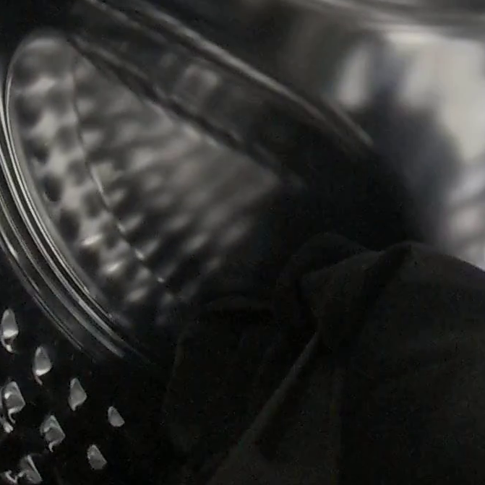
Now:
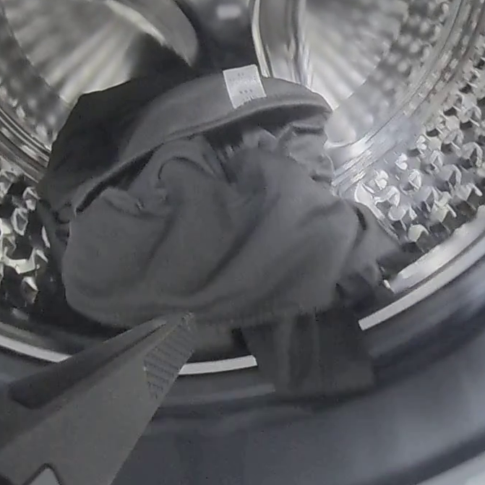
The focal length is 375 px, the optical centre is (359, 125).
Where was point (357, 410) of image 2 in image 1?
out of view
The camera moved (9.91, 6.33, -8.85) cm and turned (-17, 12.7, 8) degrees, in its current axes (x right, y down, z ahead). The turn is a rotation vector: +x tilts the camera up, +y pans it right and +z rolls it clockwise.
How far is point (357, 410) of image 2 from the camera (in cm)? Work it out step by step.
Match in image 1: out of view, so can't triangulate
Depth ≈ 12.9 cm
